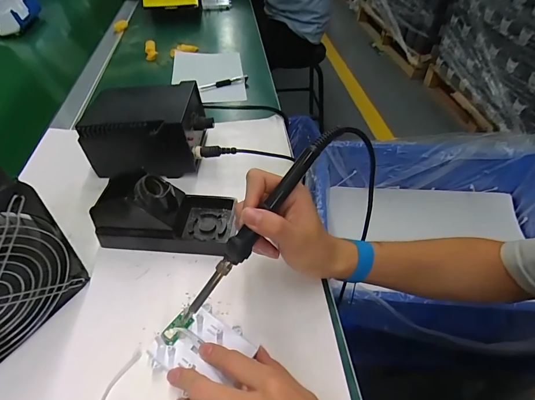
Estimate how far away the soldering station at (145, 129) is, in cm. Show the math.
Edges: (75, 126), (213, 126)
Actual size ~ 19.7 cm
Size in pixels = 213 - 75 = 138 px
Focal length ~ 330 px
Distance = focal length * actual size / size in pixels = 330 * 19.7 / 138 = 47.1 cm
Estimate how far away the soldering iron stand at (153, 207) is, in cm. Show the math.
Edges: (89, 210), (233, 220)
Actual size ~ 16.2 cm
Size in pixels = sqrt((233 - 89)**2 + (220 - 210)**2) = 144 px
Distance = focal length * actual size / size in pixels = 330 * 16.2 / 144 = 37.1 cm
